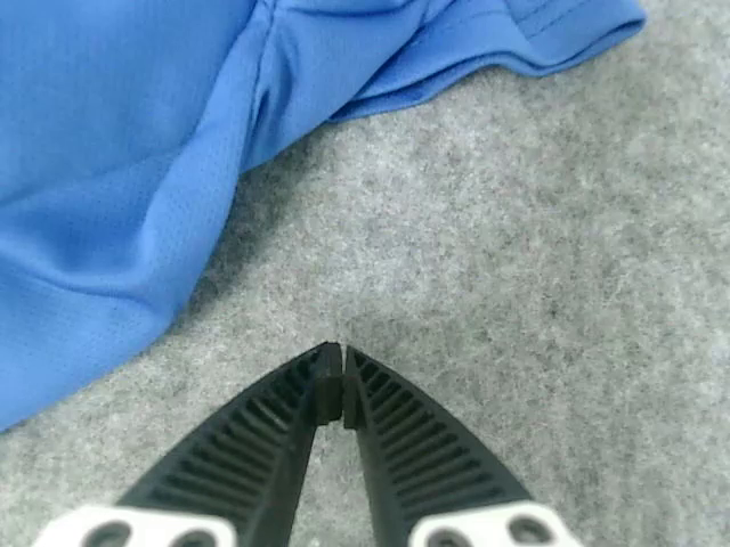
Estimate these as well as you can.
From where the picture was taken, the blue shirt at pixel (127, 137) is about 12.6 centimetres away.
Pixel (187, 49) and the blue shirt at pixel (127, 137) are 2.6 centimetres apart.
By my estimate, pixel (19, 217) is 12.2 centimetres from the camera.
The depth of pixel (366, 177) is 14.5 centimetres.
From where the picture was taken, pixel (118, 310) is about 12.3 centimetres away.
